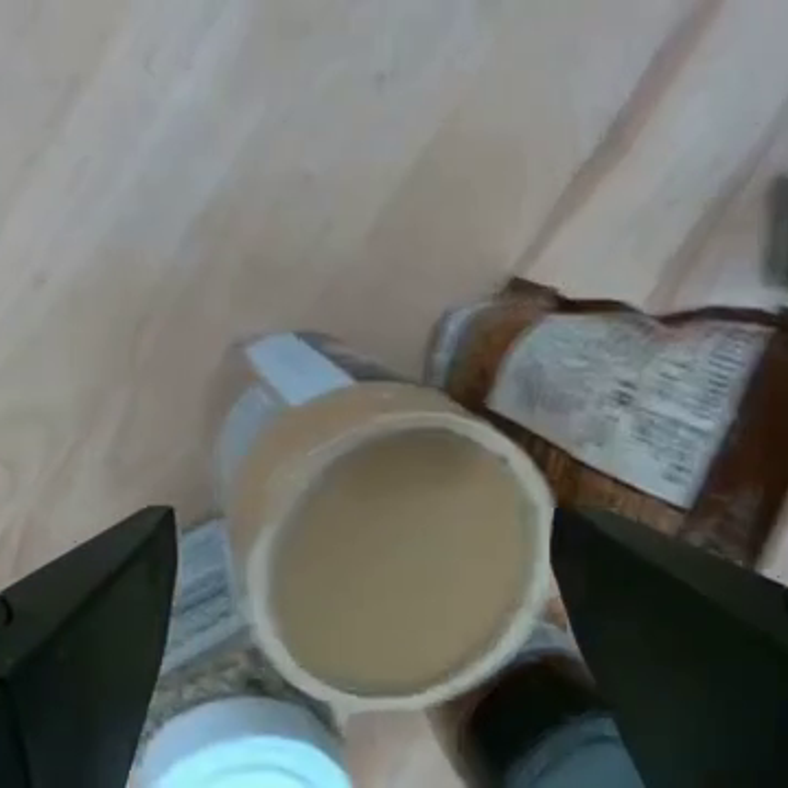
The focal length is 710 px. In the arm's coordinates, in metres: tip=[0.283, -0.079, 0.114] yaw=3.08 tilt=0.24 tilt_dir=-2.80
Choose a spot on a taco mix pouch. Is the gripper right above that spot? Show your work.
Taco mix pouch: pixel (638, 406)
Spot straight below the gripper: (349, 514)
Error right in the image ≈ 0.071 m
Error up in the image ≈ 0.007 m
Image right, in the arm's axes = (cos(yaw), sin(yaw)) = (cos(3.08), sin(3.08)) = (-0.998, 0.062)
Image up, in the arm's axes = (-sin(yaw), cos(yaw)) = (-0.062, -0.998)
Move = error right × image right + error up × image up = 0.071 × (-0.998, 0.062) + 0.007 × (-0.062, -0.998) = (-0.071, -0.003) m
Target = tip + move = (0.283, -0.079) + (-0.071, -0.003) = (0.212, -0.082) m
Length of the move = √((-0.071)² + (-0.003)²) = 0.071 m
Lined up (within 0.02 m)? 0.071 ≥ 0.02, so no
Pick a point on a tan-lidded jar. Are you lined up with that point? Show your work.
Tan-lidded jar: pixel (386, 557)
Spot straight below the gripper: (349, 514)
Error right in the image ≈ 0.007 m
Error up in the image ≈ -0.009 m
Image right, in the arm's axes = (cos(yaw), sin(yaw)) = (cos(3.08), sin(3.08)) = (-0.998, 0.062)
Image up, in the arm's axes = (-sin(yaw), cos(yaw)) = (-0.062, -0.998)
Move = error right × image right + error up × image up = 0.007 × (-0.998, 0.062) + (-0.009) × (-0.062, -0.998) = (-0.006, 0.009) m
Target = tip + move = (0.283, -0.079) + (-0.006, 0.009) = (0.277, -0.070) m
Length of the move = √((-0.006)² + 0.009²) = 0.011 m
Lined up (within 0.02 m)? 0.011 < 0.02, so yes
